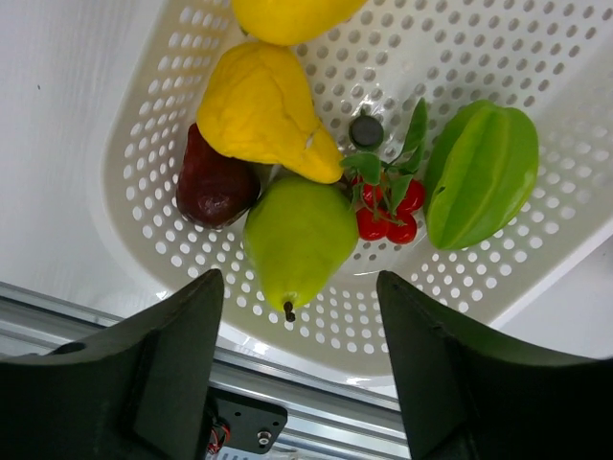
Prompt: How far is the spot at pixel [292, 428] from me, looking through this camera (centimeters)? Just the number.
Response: 39.1

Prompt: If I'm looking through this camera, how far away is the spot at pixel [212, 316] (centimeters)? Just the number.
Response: 12.9

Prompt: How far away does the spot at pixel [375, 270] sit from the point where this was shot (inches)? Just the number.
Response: 11.7

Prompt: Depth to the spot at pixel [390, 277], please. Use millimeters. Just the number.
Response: 137

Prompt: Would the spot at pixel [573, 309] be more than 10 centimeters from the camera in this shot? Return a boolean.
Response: True

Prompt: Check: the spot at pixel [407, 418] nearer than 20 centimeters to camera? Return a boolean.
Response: True

